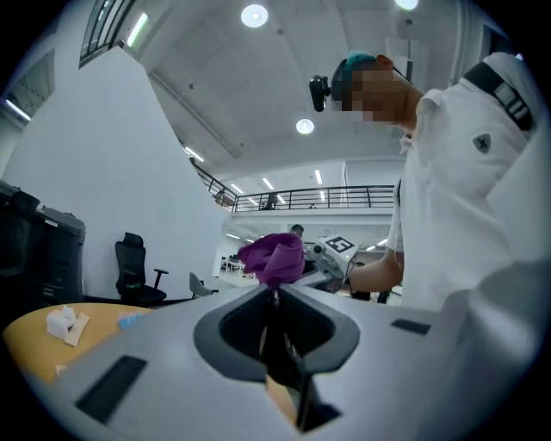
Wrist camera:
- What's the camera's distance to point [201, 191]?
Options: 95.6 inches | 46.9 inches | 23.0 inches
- 95.6 inches
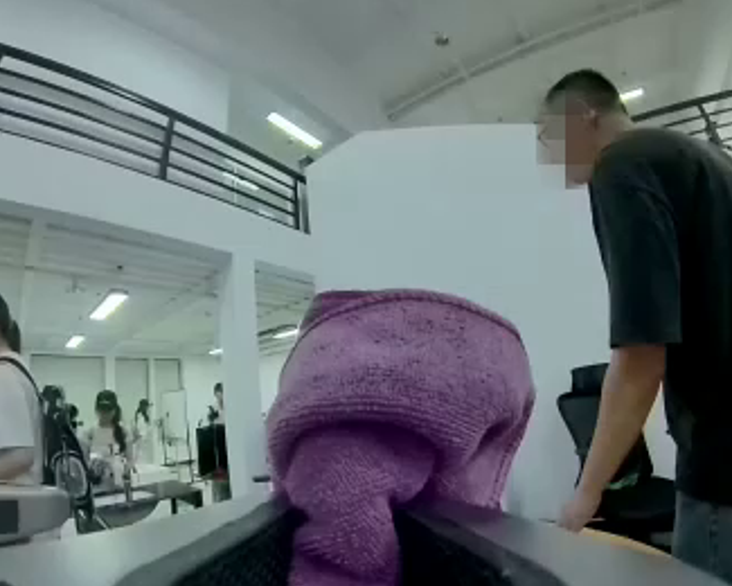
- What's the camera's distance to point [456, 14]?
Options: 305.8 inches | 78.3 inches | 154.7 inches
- 154.7 inches
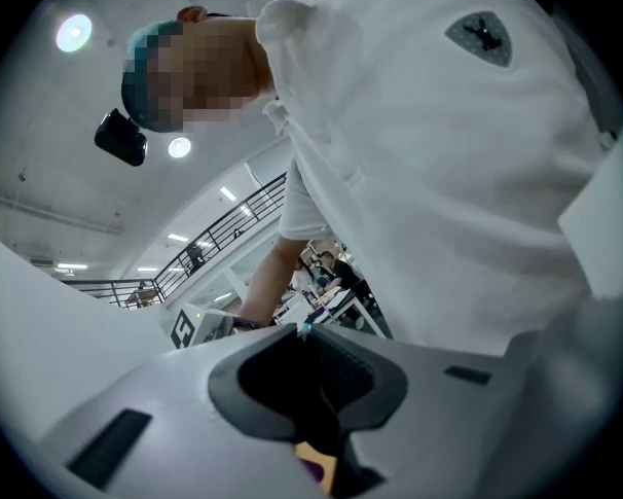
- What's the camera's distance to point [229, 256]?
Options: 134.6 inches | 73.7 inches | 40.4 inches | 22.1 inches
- 134.6 inches
